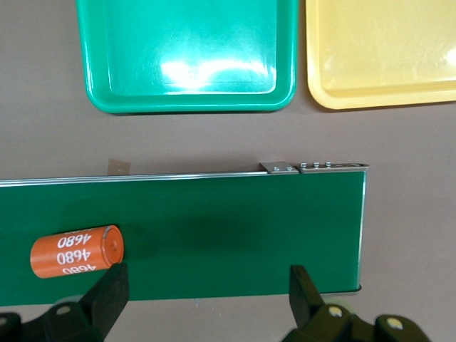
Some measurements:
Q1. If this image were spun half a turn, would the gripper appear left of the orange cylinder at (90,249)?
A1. yes

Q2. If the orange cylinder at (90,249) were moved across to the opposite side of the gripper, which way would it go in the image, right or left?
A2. right

